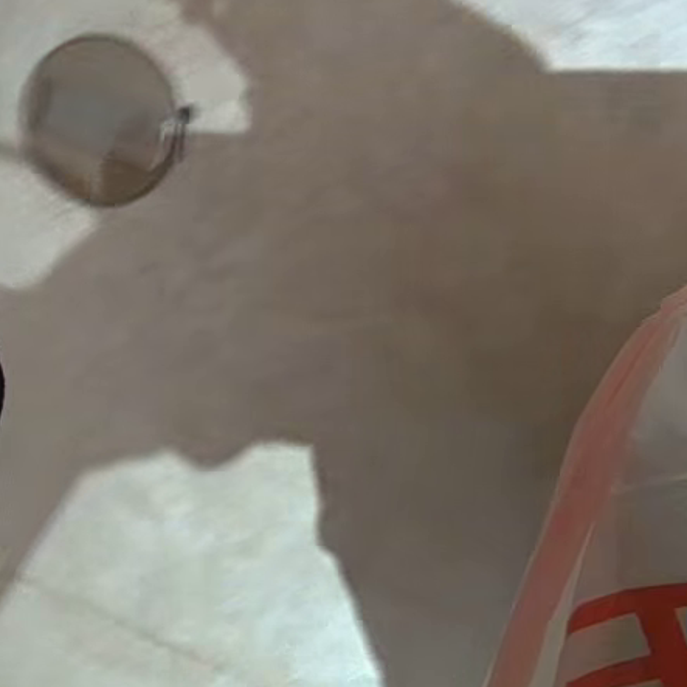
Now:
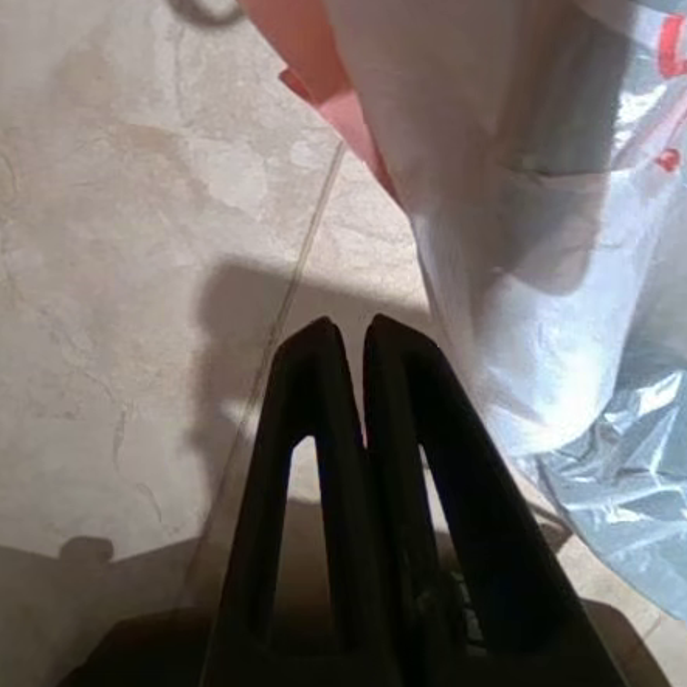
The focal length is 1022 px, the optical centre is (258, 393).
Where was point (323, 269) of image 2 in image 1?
out of view
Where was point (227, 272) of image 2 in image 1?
out of view
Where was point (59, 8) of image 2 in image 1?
out of view
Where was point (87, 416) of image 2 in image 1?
out of view
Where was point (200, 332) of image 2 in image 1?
out of view
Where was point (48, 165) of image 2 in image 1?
out of view
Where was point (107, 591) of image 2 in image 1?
out of view
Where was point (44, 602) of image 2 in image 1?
out of view
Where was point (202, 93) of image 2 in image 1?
out of view
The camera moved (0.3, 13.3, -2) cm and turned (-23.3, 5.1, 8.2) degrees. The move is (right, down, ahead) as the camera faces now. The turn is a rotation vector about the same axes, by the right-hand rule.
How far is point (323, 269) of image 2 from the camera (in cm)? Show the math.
In image 1: out of view, so can't triangulate
Estimated depth ≈ 52.9 cm
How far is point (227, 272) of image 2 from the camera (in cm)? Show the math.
In image 1: out of view, so can't triangulate
Estimated depth ≈ 53.5 cm
